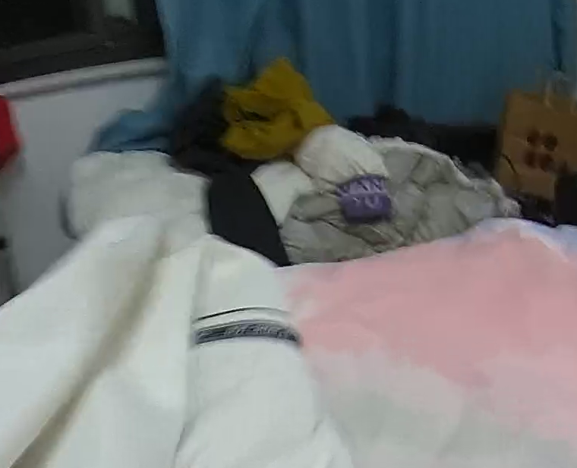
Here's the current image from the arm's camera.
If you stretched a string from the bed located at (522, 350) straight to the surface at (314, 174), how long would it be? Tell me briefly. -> Looks like 73 centimeters.
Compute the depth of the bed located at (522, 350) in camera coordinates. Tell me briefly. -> Maybe 38 centimeters.
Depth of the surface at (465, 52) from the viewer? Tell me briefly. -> 173 centimeters or so.
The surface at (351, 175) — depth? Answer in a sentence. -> The camera is 105 centimeters from the surface at (351, 175).
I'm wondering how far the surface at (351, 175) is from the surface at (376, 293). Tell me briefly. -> Roughly 64 centimeters in a straight line.
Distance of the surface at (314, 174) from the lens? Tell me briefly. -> 107 centimeters, roughly.
